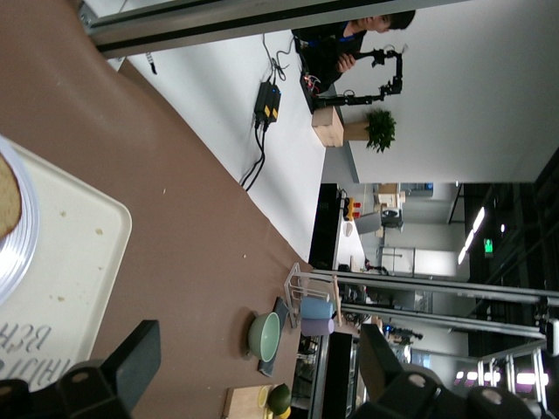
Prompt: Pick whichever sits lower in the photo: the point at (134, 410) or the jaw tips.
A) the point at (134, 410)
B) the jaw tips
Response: A

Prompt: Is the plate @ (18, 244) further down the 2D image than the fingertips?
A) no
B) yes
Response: A

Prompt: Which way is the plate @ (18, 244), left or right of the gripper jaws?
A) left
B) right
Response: A

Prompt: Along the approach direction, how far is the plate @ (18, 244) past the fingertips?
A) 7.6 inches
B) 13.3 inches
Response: A

